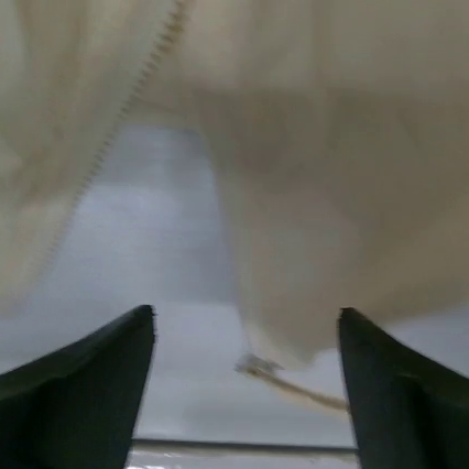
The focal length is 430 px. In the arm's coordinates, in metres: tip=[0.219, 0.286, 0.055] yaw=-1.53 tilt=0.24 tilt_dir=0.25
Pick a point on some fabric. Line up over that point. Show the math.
Fabric: pixel (407, 153)
Going straight down, the gripper lands at: (253, 247)
Gap right in the image: about 0.056 m
Gap up in the image: about 0.043 m
Image right, in the arm's axes = (cos(yaw), sin(yaw)) = (cos(-1.53), sin(-1.53)) = (0.041, -0.999)
Image up, in the arm's axes = (-sin(yaw), cos(yaw)) = (0.999, 0.041)
Move = gap right * image right + gap up * image up = 0.056 * (0.041, -0.999) + 0.043 * (0.999, 0.041) = (0.045, -0.054) m
Goal = tip + move = (0.219, 0.286) + (0.045, -0.054) = (0.264, 0.232) m
Length of the move = sqrt(0.045^2 + (-0.054)^2) = 0.070 m
Lined up before moving (within 0.02 m)? 0.070 >= 0.02, so no
